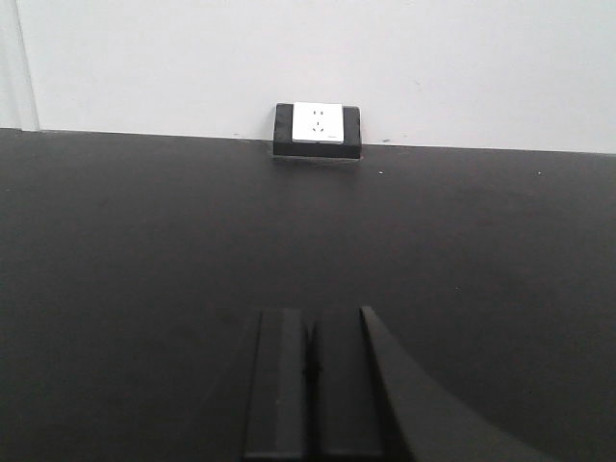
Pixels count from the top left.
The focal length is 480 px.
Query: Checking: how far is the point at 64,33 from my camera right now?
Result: approx. 77.6 centimetres
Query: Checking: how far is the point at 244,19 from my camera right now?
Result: approx. 76.9 centimetres
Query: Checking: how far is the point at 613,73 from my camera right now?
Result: approx. 80.7 centimetres
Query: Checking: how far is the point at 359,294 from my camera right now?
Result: approx. 42.9 centimetres
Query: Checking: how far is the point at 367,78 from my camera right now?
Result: approx. 80.9 centimetres
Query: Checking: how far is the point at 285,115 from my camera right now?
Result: approx. 80.4 centimetres
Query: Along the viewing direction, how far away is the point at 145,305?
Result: approx. 40.0 centimetres
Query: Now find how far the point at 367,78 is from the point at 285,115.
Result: approx. 15.3 centimetres
